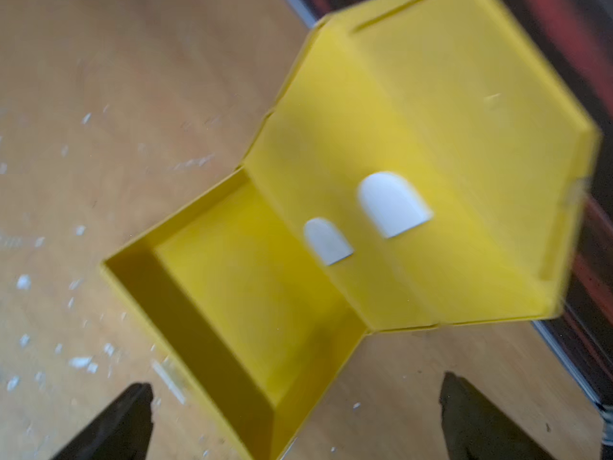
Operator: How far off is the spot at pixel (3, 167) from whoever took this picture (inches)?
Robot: 10.1
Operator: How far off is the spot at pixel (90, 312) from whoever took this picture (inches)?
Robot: 10.2
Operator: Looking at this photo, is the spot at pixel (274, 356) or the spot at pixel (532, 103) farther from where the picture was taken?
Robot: spot at pixel (274, 356)
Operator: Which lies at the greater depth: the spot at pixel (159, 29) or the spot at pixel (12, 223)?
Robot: spot at pixel (159, 29)
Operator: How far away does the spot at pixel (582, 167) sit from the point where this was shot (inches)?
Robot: 9.7
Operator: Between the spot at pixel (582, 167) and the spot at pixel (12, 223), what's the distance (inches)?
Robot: 17.5
